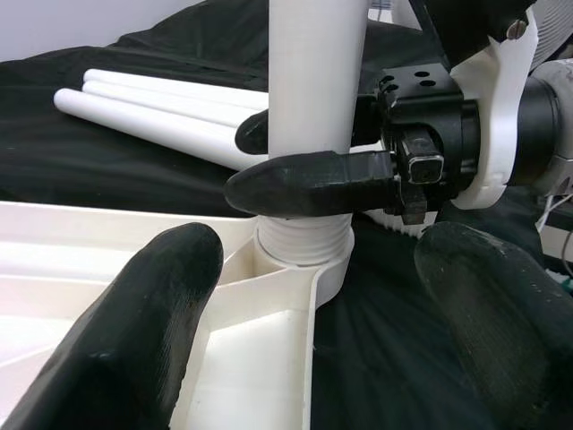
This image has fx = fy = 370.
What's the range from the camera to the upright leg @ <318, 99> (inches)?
5.6

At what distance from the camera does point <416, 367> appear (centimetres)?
18.9

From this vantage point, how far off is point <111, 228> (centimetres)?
23.6

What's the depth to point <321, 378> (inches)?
7.2

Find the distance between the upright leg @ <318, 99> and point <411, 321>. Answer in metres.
0.142

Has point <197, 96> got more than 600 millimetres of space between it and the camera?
no

